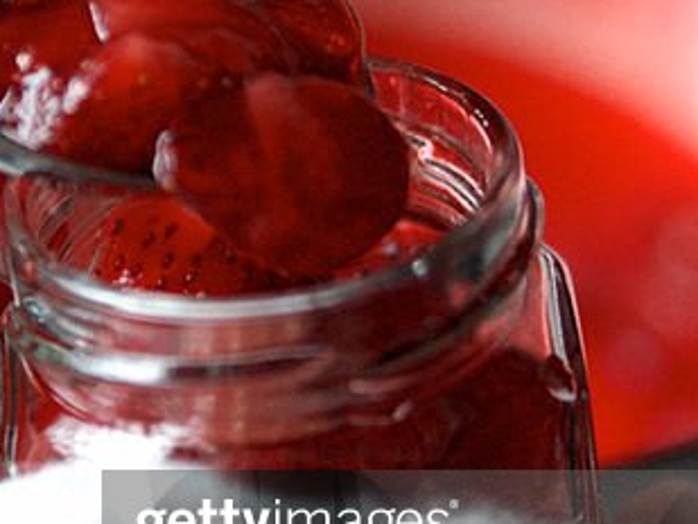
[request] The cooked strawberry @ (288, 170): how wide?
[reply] About 0.028 m.
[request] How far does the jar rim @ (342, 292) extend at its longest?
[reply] About 0.055 m.
